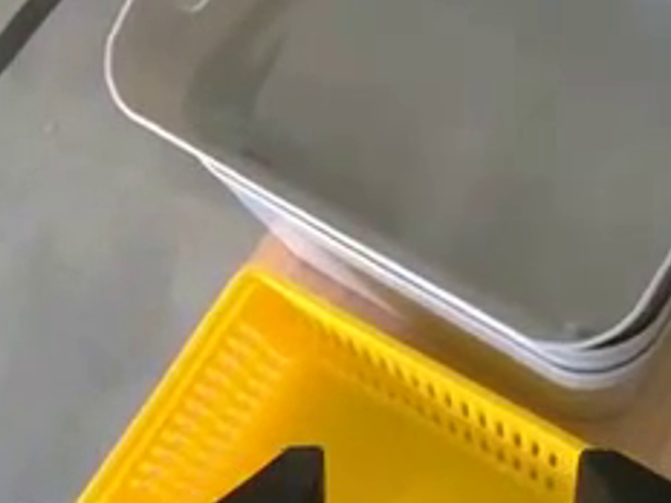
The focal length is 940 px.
What's the distance to the spot at pixel (4, 226) from the camera position (centimeters)? Leave out the unit.
Answer:
176.3
Could you estimate how far the spot at pixel (467, 296) is from the camera (centimeters)? Leave out the unit.
Answer:
29.2
How far is it from the spot at pixel (114, 377) over to the spot at pixel (27, 489) (centimeters)? Leave out the unit.
Answer:
22.7
